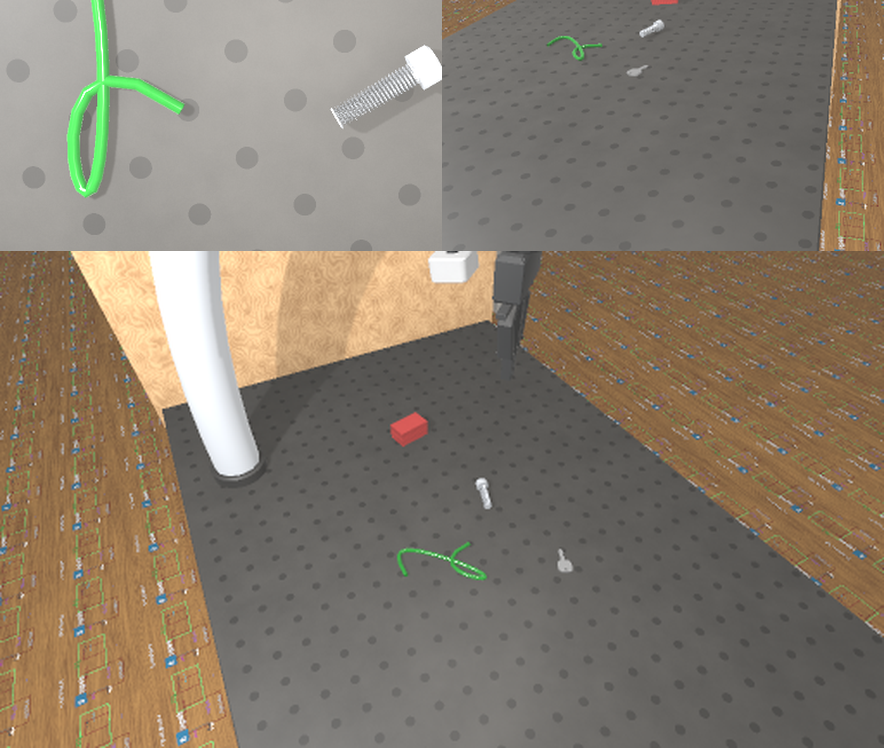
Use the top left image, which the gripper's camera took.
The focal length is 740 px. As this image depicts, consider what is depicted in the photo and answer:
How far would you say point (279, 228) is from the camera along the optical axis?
377 mm

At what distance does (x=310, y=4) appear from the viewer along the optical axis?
0.359 m

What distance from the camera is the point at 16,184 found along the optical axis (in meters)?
0.384

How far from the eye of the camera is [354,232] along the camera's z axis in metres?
0.374

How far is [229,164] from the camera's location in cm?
37.4

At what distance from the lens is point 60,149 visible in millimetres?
380
